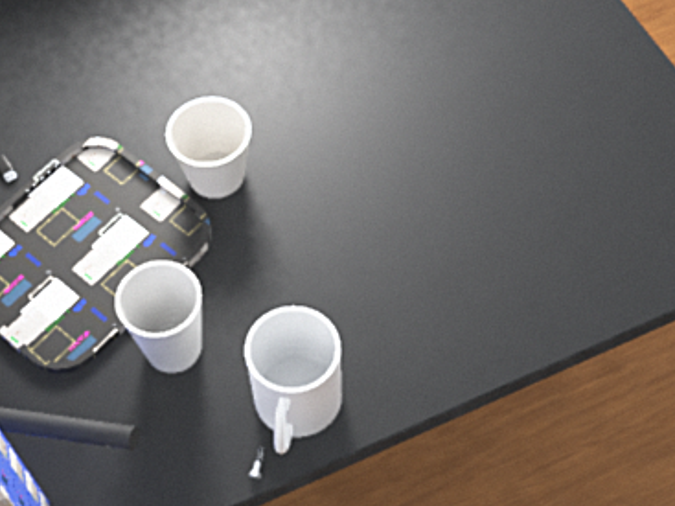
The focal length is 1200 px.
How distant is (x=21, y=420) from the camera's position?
3.644 ft

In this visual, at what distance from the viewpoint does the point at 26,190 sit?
129.6 cm

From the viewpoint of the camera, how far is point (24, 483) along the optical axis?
102.7cm

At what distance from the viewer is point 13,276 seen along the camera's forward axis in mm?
1250

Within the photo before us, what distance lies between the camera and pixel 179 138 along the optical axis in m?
1.274

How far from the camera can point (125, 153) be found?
131.8cm

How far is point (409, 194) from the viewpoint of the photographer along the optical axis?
4.255ft

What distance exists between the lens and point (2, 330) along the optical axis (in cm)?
120.8
